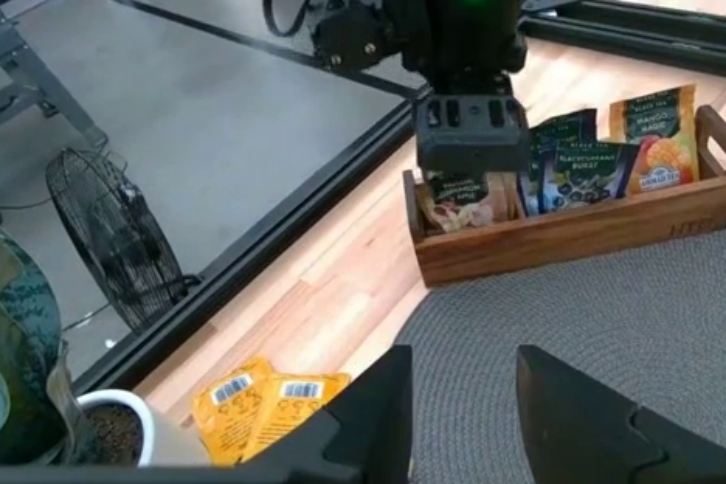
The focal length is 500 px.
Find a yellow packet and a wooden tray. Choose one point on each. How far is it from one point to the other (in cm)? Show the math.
Yellow packet: at (228, 401), depth ~ 36.6 cm
Wooden tray: at (687, 210), depth ~ 36.9 cm
Offset across the image ~ 36.6 cm
Depth offset = 36.9 - 36.6 = 0.3 cm
Straight-line distance = sqrt(offset across the image**2 + depth offset**2) = sqrt(36.6**2 + 0.3**2) = 36.6 cm
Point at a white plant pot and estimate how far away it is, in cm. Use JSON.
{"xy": [171, 444], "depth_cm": 30.8}
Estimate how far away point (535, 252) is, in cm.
38.5
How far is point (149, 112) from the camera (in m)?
2.434
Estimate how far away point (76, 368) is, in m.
1.526
